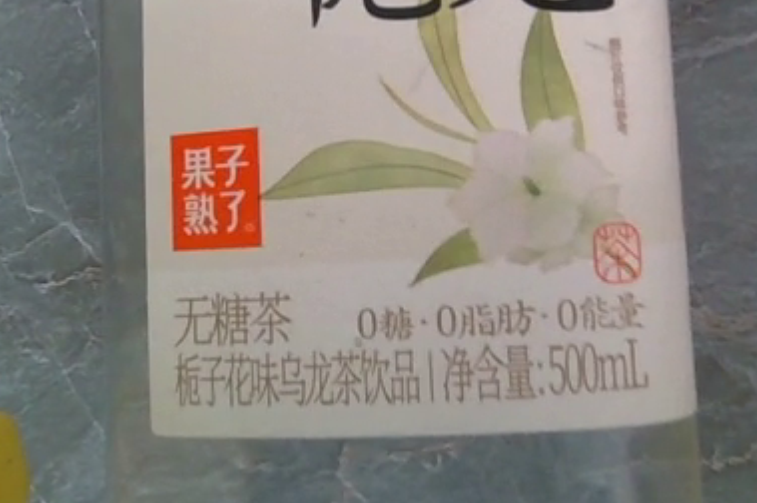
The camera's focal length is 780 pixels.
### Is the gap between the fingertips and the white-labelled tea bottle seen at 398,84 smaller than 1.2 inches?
no

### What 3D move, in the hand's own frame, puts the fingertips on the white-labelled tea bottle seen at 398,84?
0.1 inches to the left, 1.7 inches up, 0.3 inches forward

